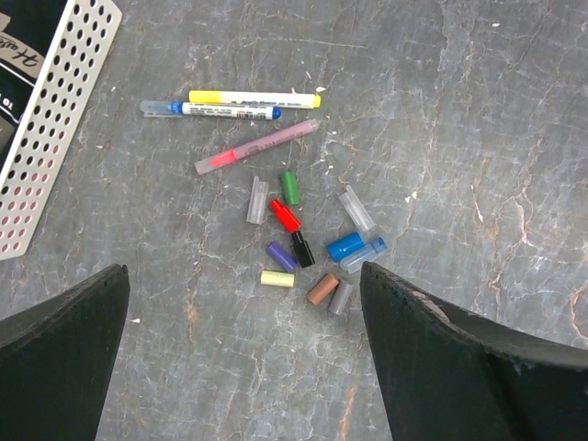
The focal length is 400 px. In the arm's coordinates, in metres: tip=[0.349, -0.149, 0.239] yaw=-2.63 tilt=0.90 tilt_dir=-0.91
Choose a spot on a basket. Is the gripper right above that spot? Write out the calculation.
Basket: pixel (88, 25)
Going straight down, the gripper lands at: (289, 241)
Offset right in the picture ≈ -0.170 m
Offset up in the picture ≈ 0.191 m
Picture right, in the arm's axes = (cos(yaw), sin(yaw)) = (cos(-2.63), sin(-2.63)) = (-0.872, -0.490)
Picture up, in the arm's axes = (-sin(yaw), cos(yaw)) = (0.490, -0.872)
Move = offset right × picture right + offset up × picture up = -0.170 × (-0.872, -0.490) + 0.191 × (0.490, -0.872) = (0.242, -0.083) m
Goal = tip + move = (0.349, -0.149) + (0.242, -0.083) = (0.591, -0.232) m
Distance to move = √(0.242² + (-0.083)²) = 0.256 m
Lined up (within 0.02 m)? 0.256 ≥ 0.02, so no
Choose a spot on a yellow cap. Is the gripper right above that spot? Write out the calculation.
Yellow cap: pixel (208, 96)
Going straight down, the gripper lands at: (289, 241)
Offset right in the picture ≈ -0.075 m
Offset up in the picture ≈ 0.135 m
Picture right, in the arm's axes = (cos(yaw), sin(yaw)) = (cos(-2.63), sin(-2.63)) = (-0.872, -0.490)
Picture up, in the arm's axes = (-sin(yaw), cos(yaw)) = (0.490, -0.872)
Move = offset right × picture right + offset up × picture up = -0.075 × (-0.872, -0.490) + 0.135 × (0.490, -0.872) = (0.132, -0.081) m
Goal = tip + move = (0.349, -0.149) + (0.132, -0.081) = (0.481, -0.230) m
Distance to move = √(0.132² + (-0.081)²) = 0.155 m
Lined up (within 0.02 m)? 0.155 ≥ 0.02, so no
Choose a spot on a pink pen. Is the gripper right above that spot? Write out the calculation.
Pink pen: pixel (305, 128)
Going straight down, the gripper lands at: (289, 241)
Offset right in the picture ≈ 0.015 m
Offset up in the picture ≈ 0.103 m
Picture right, in the arm's axes = (cos(yaw), sin(yaw)) = (cos(-2.63), sin(-2.63)) = (-0.872, -0.490)
Picture up, in the arm's axes = (-sin(yaw), cos(yaw)) = (0.490, -0.872)
Move = offset right × picture right + offset up × picture up = 0.015 × (-0.872, -0.490) + 0.103 × (0.490, -0.872) = (0.037, -0.097) m
Goal = tip + move = (0.349, -0.149) + (0.037, -0.097) = (0.386, -0.246) m
Distance to move = √(0.037² + (-0.097)²) = 0.104 m
Lined up (within 0.02 m)? 0.104 ≥ 0.02, so no
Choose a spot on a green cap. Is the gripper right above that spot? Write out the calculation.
Green cap: pixel (288, 176)
Going straight down, the gripper lands at: (289, 241)
Offset right in the picture ≈ 0.001 m
Offset up in the picture ≈ 0.059 m
Picture right, in the arm's axes = (cos(yaw), sin(yaw)) = (cos(-2.63), sin(-2.63)) = (-0.872, -0.490)
Picture up, in the arm's axes = (-sin(yaw), cos(yaw)) = (0.490, -0.872)
Move = offset right × picture right + offset up × picture up = 0.001 × (-0.872, -0.490) + 0.059 × (0.490, -0.872) = (0.028, -0.052) m
Goal = tip + move = (0.349, -0.149) + (0.028, -0.052) = (0.377, -0.201) m
Distance to move = √(0.028² + (-0.052)²) = 0.059 m
Lined up (within 0.02 m)? 0.059 ≥ 0.02, so no
